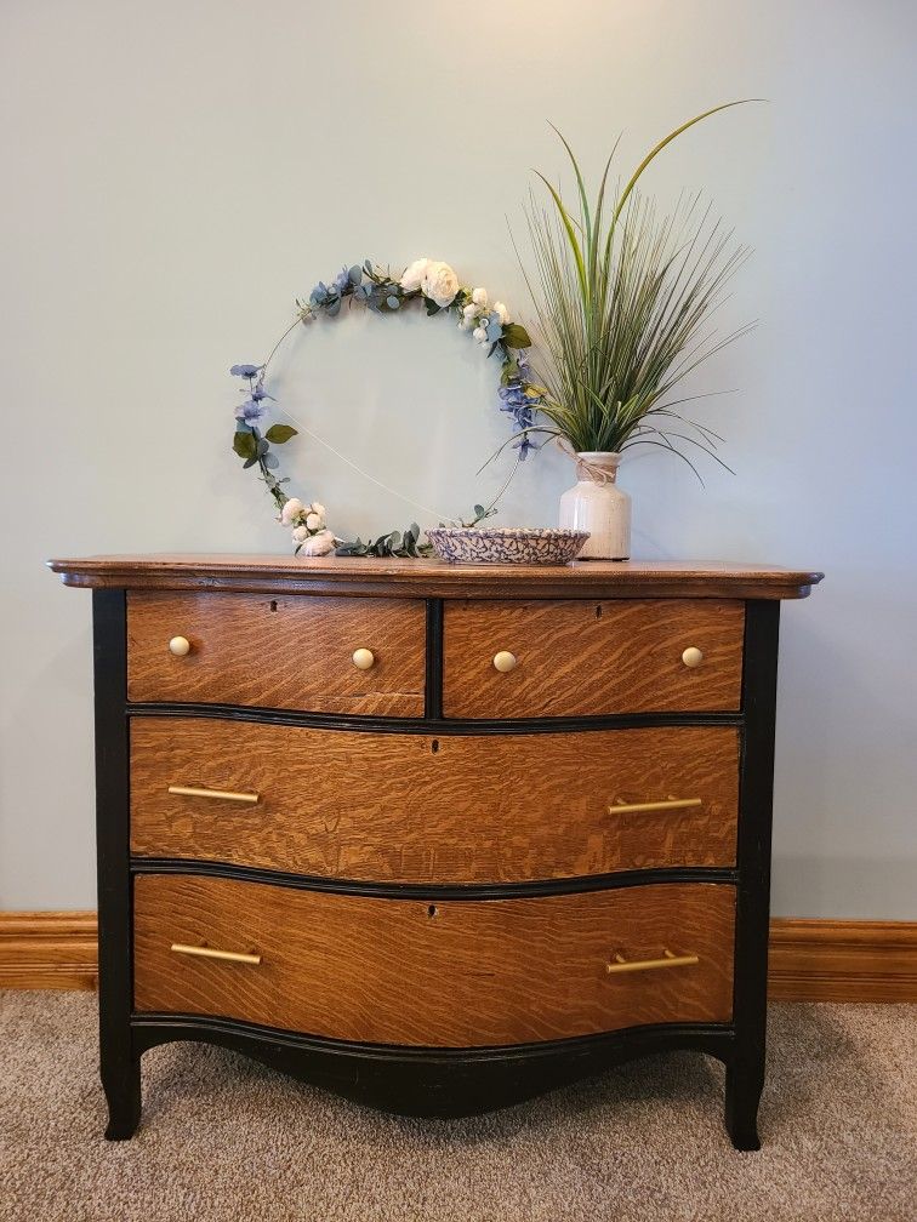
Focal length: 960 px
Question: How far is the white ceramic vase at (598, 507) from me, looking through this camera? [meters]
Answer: 1.41

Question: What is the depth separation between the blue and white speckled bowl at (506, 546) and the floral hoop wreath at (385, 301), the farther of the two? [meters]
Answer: 0.34

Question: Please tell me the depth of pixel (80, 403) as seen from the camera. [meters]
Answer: 1.61

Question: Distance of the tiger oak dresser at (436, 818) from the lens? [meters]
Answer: 1.18

